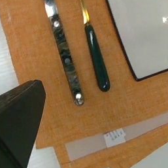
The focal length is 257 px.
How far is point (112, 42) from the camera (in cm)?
32.3
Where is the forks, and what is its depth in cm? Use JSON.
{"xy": [53, 23], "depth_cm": 29.7}
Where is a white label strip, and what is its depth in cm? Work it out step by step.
Pixel: (116, 135)
Opposite edges: (105, 141), (124, 134)
Size in pixels = √((124 - 105)² + (141 - 134)²) = 20 px
Actual size ≈ 2.6 cm
Depth = focal length × actual size / size in pixels = 257 × 2.6 / 20 = 33.4 cm
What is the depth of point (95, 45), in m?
0.308
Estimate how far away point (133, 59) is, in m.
0.327
